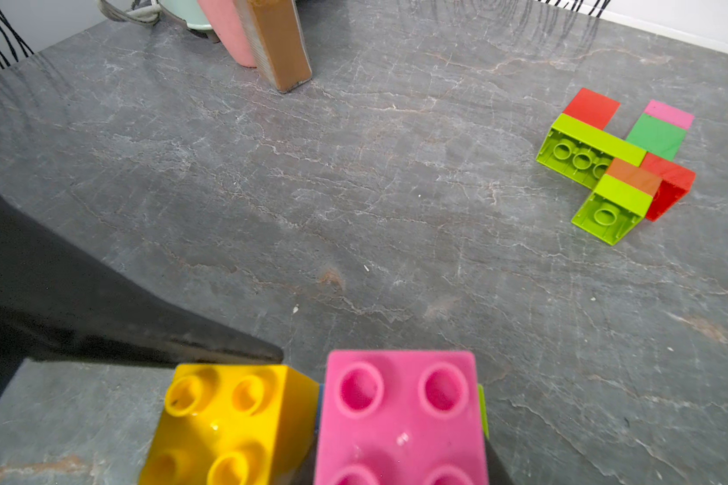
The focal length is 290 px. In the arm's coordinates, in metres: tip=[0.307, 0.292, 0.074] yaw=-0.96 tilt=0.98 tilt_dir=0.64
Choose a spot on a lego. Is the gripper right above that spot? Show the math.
Lego: at (402, 466)
Spot straight below the gripper: (399, 426)
Error right in the image ≈ 0.003 m
Error up in the image ≈ -0.007 m
Image right, in the arm's axes = (cos(yaw), sin(yaw)) = (cos(-0.96), sin(-0.96)) = (0.574, -0.819)
Image up, in the arm's axes = (-sin(yaw), cos(yaw)) = (0.819, 0.574)
Move = error right × image right + error up × image up = 0.003 × (0.574, -0.819) + (-0.007) × (0.819, 0.574) = (-0.004, -0.006) m
New position = tip + move = (0.307, 0.292) + (-0.004, -0.006) = (0.303, 0.286) m
Distance to move = √((-0.004)² + (-0.006)²) = 0.007 m
Lined up (within 0.02 m)? 0.007 < 0.02, so yes
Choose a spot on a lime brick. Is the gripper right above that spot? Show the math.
Lime brick: at (578, 149)
Spot straight below the gripper: (399, 426)
Error right in the image ≈ 0.136 m
Error up in the image ≈ 0.178 m
Image right, in the arm's axes = (cos(yaw), sin(yaw)) = (cos(-0.96), sin(-0.96)) = (0.574, -0.819)
Image up, in the arm's axes = (-sin(yaw), cos(yaw)) = (0.819, 0.574)
Move = error right × image right + error up × image up = 0.136 × (0.574, -0.819) + 0.178 × (0.819, 0.574) = (0.224, -0.009) m
New position = tip + move = (0.307, 0.292) + (0.224, -0.009) = (0.531, 0.283) m
Distance to move = √(0.224² + (-0.009)²) = 0.224 m
Lined up (within 0.02 m)? 0.224 ≥ 0.02, so no
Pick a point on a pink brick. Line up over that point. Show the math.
Pink brick: at (657, 109)
Spot straight below the gripper: (399, 426)
Error right in the image ≈ 0.197 m
Error up in the image ≈ 0.204 m
Image right, in the arm's axes = (cos(yaw), sin(yaw)) = (cos(-0.96), sin(-0.96)) = (0.574, -0.819)
Image up, in the arm's axes = (-sin(yaw), cos(yaw)) = (0.819, 0.574)
Move = error right × image right + error up × image up = 0.197 × (0.574, -0.819) + 0.204 × (0.819, 0.574) = (0.280, -0.044) m
New position = tip + move = (0.307, 0.292) + (0.280, -0.044) = (0.587, 0.248) m
Distance to move = √(0.280² + (-0.044)²) = 0.283 m
Lined up to begin with (within 0.02 m)? 0.283 ≥ 0.02, so no
